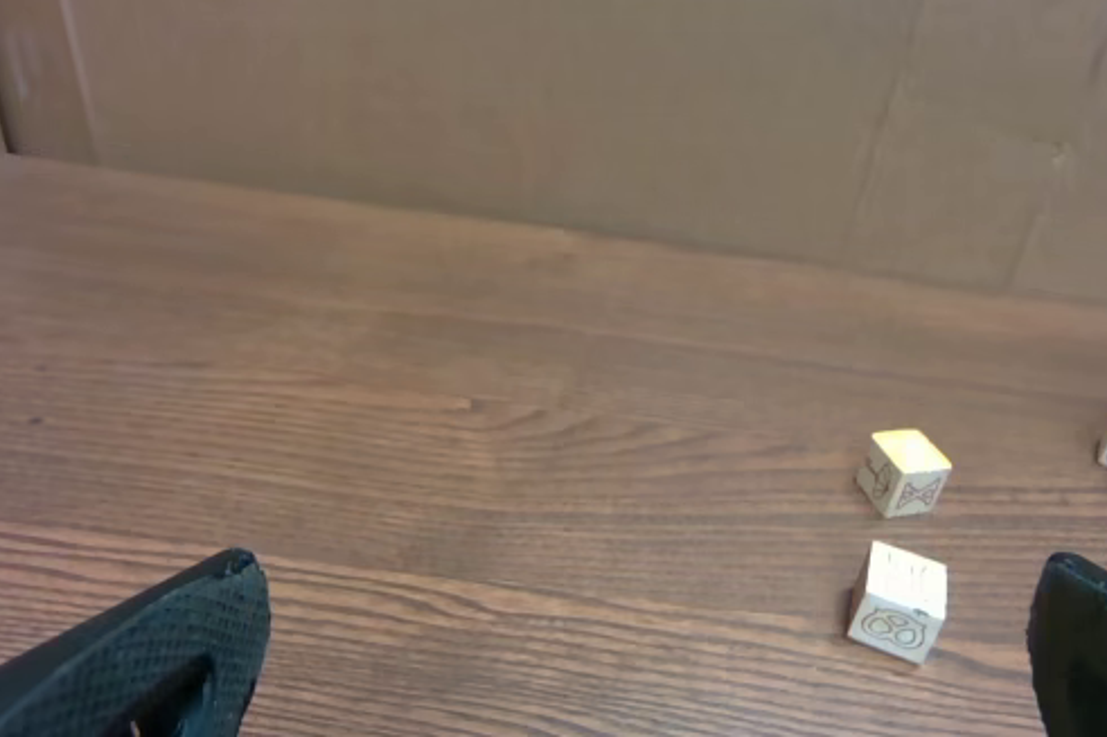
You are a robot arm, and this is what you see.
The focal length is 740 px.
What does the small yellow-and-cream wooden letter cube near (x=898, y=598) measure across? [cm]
3.3cm wide.
